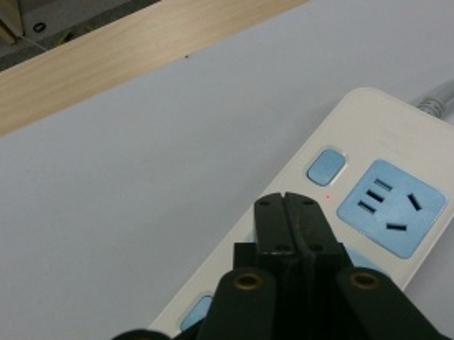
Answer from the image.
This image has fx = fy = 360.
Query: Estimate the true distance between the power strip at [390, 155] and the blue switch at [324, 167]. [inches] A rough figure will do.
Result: 1
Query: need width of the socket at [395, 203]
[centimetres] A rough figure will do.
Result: 3
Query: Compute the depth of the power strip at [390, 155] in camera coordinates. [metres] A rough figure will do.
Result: 0.16
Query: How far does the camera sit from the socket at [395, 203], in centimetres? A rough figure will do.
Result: 15
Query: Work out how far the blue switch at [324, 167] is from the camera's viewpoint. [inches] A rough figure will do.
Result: 6
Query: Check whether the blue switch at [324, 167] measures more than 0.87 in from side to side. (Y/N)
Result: N
